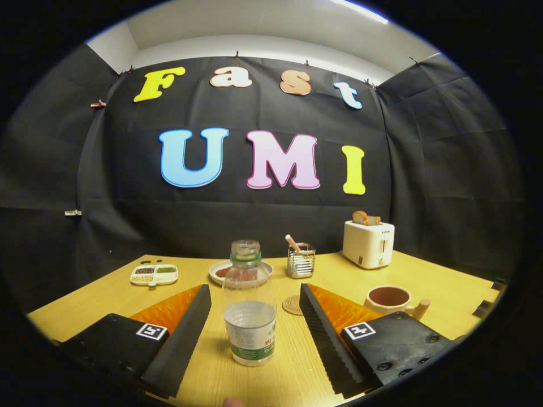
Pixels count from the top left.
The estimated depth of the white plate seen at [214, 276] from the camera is 46 centimetres.
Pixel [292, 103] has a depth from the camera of 83 centimetres.
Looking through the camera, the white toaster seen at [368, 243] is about 54 centimetres away.
